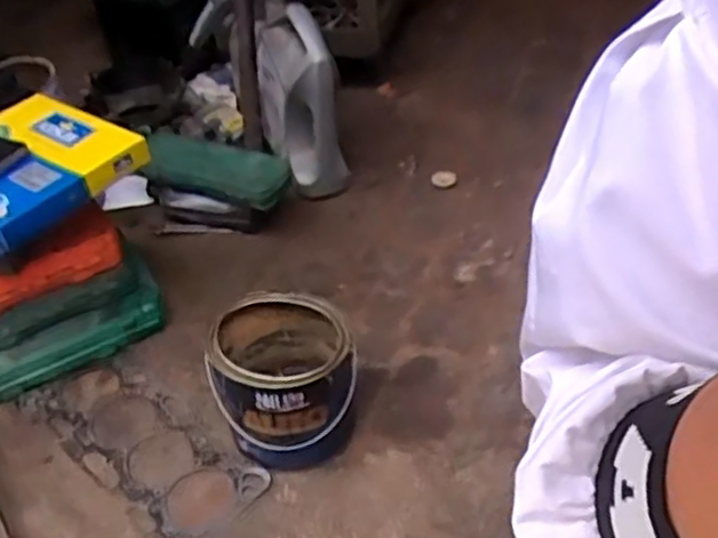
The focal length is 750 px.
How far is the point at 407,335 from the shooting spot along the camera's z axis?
1.027 m

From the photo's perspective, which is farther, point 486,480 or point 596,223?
point 486,480

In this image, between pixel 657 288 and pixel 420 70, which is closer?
pixel 657 288

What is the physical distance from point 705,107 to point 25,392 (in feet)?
3.007

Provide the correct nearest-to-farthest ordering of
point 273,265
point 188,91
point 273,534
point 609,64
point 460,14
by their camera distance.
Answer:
point 609,64, point 273,534, point 273,265, point 188,91, point 460,14

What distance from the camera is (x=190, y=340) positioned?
1.011 meters

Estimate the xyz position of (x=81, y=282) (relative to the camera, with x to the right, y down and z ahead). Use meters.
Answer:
(-0.355, 0.018, 0.958)

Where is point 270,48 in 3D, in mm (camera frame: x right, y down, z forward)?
(-136, -339, 1151)

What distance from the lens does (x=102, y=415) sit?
0.927m

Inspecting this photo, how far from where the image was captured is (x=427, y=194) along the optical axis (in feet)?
4.072

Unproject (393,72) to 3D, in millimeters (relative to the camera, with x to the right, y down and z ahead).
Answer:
(70, -392, 1494)

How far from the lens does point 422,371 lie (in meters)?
0.974

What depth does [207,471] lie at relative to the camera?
0.867 metres

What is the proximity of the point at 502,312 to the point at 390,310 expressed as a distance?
0.156 m

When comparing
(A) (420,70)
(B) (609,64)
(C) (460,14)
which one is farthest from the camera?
(C) (460,14)

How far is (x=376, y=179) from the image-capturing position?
127.2cm

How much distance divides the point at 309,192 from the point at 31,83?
44.6cm

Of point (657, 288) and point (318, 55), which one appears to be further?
point (318, 55)

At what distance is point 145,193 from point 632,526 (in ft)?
3.702

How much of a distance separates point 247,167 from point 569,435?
3.069ft

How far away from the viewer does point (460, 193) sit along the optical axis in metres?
1.231

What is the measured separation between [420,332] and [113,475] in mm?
428

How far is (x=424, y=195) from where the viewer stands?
4.058 feet
